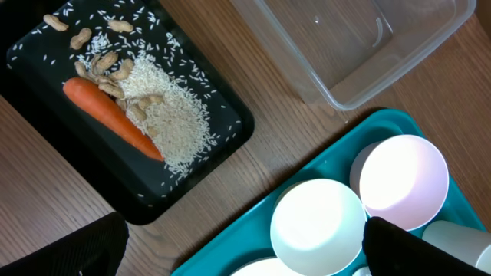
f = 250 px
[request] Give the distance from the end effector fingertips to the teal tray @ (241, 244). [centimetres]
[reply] 26cm
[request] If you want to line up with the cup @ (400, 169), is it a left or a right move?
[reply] Right
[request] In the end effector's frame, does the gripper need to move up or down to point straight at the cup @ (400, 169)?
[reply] Down
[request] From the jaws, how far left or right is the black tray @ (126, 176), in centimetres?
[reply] 15cm to the left
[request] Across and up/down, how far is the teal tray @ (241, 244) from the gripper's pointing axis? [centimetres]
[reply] 1cm to the left and 20cm down
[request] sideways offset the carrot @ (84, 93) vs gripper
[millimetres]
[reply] 179mm to the left
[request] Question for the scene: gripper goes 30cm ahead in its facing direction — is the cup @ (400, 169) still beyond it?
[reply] No
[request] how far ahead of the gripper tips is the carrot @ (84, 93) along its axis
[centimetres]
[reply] 20cm
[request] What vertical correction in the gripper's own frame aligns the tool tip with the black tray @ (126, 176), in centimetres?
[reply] 11cm down
